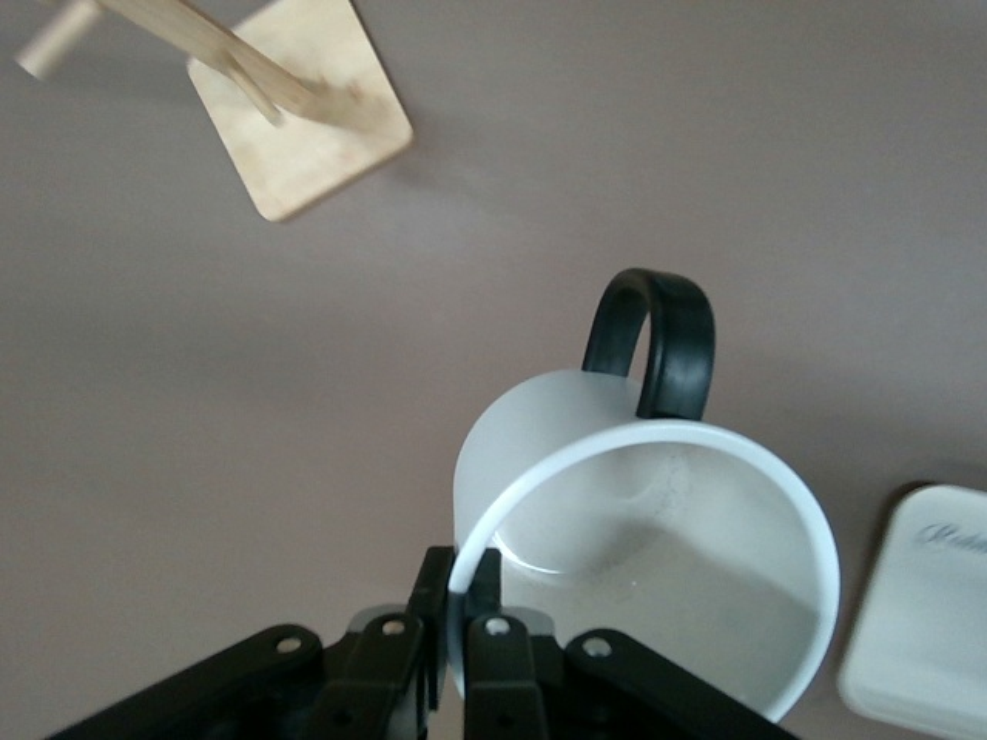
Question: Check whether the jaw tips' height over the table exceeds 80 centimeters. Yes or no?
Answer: no

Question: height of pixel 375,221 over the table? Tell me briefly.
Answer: Its height is 0.0 centimeters.

